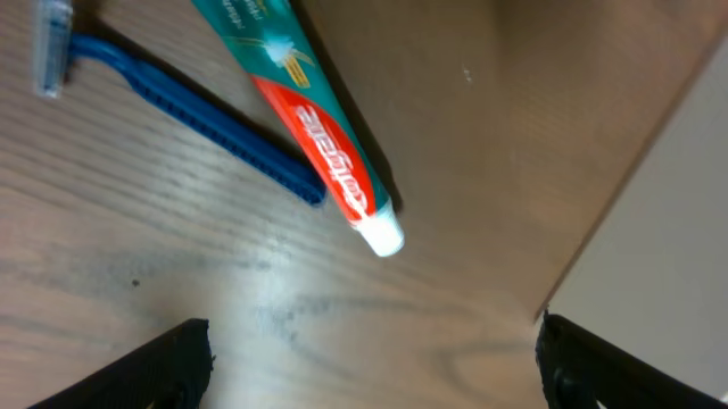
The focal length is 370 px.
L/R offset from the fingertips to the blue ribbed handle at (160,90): left by 0.077 metres
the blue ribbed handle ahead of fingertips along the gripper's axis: 0.072 metres
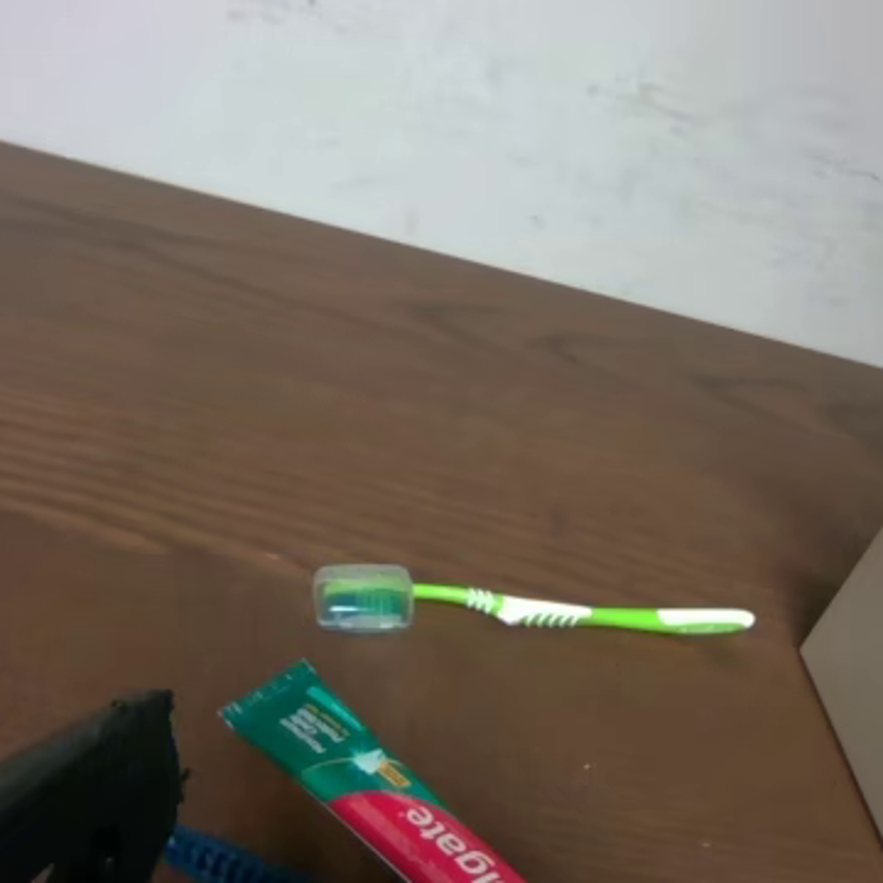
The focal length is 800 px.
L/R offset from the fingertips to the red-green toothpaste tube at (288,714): left by 0.083 metres
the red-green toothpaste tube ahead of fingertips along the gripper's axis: 0.122 metres
